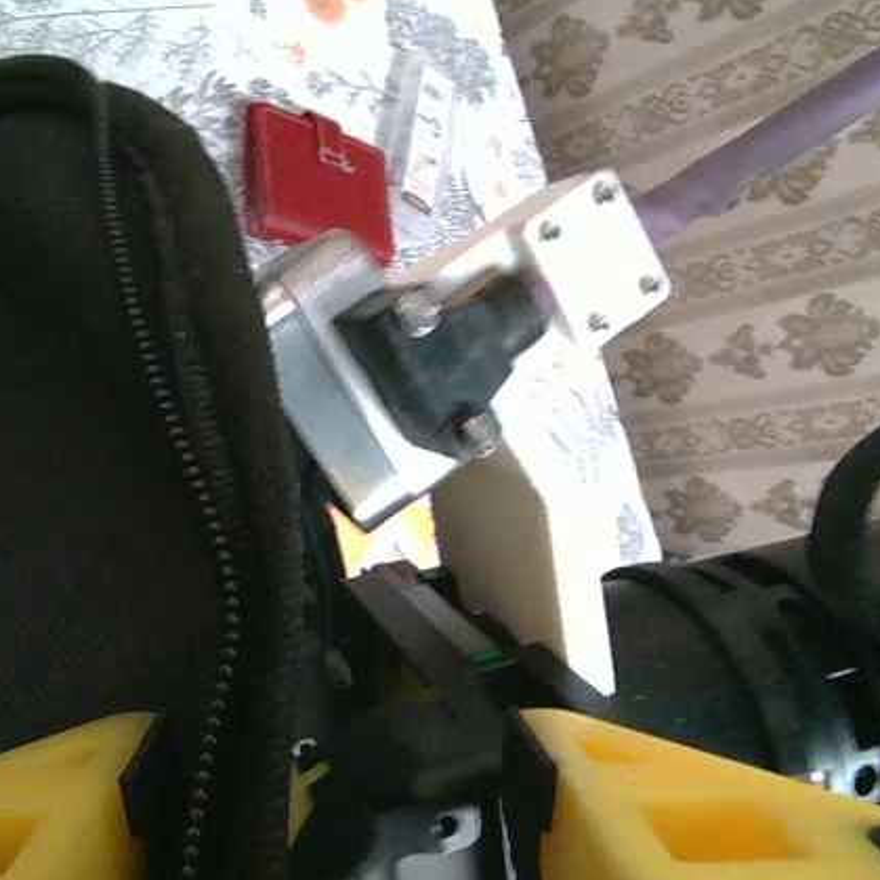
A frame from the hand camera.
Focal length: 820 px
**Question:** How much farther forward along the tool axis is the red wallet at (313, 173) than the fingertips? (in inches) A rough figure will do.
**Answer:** That'd be 16 inches.

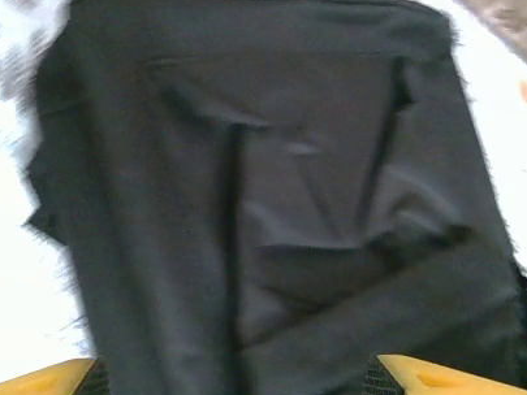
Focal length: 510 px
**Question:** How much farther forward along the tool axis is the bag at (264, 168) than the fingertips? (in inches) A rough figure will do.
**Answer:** That'd be 7 inches.

